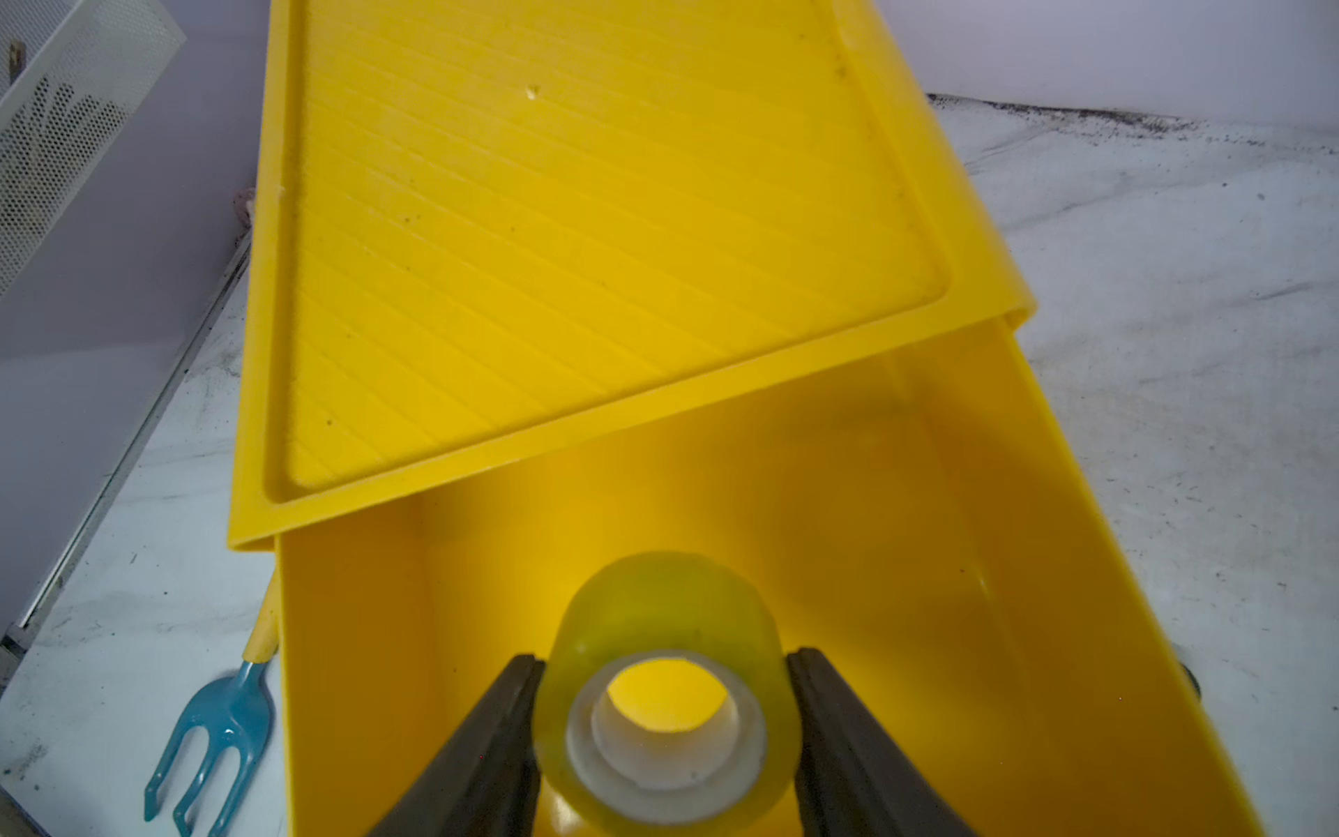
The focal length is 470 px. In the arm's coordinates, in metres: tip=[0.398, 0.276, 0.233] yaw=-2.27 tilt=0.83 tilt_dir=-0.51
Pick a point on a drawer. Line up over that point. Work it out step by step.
Drawer: pixel (907, 508)
Spot straight below the gripper: (664, 676)
Offset right in the picture ≈ 0.067 m
Offset up in the picture ≈ 0.039 m
Picture right, in the arm's axes = (cos(yaw), sin(yaw)) = (cos(-2.27), sin(-2.27)) = (-0.644, -0.765)
Picture up, in the arm's axes = (-sin(yaw), cos(yaw)) = (0.765, -0.644)
Move = offset right × picture right + offset up × picture up = 0.067 × (-0.644, -0.765) + 0.039 × (0.765, -0.644) = (-0.013, -0.076) m
New position = tip + move = (0.398, 0.276) + (-0.013, -0.076) = (0.385, 0.200) m
Distance to move = √((-0.013)² + (-0.076)²) = 0.077 m
Lined up before moving (within 0.02 m)? 0.077 ≥ 0.02, so no
